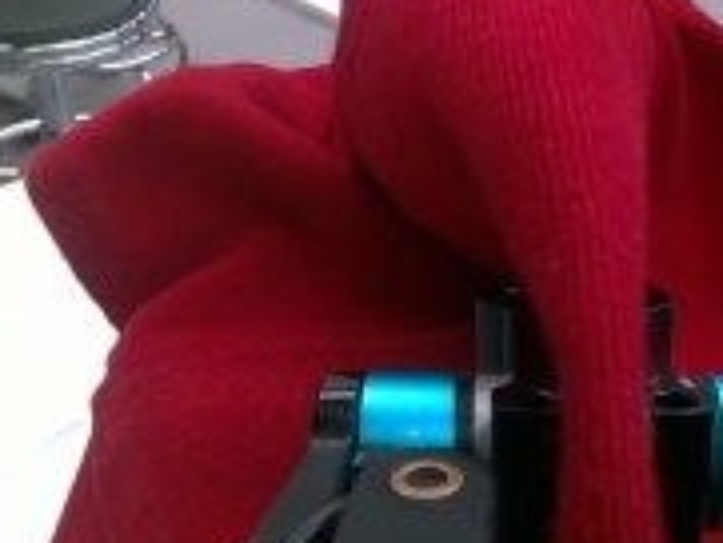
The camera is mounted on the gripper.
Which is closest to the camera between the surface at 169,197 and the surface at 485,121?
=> the surface at 485,121
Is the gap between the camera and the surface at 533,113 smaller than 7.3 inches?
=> yes
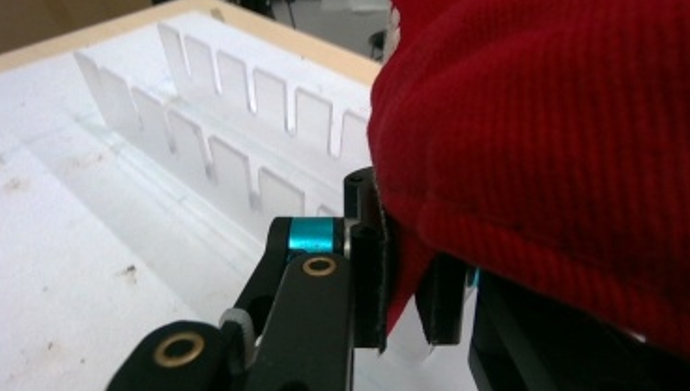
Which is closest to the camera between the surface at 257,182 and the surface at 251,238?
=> the surface at 257,182
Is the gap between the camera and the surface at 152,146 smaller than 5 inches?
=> no
